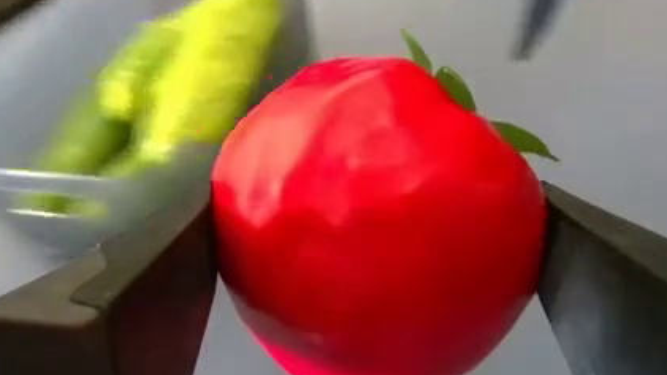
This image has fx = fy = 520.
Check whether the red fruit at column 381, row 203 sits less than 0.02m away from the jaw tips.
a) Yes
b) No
b)
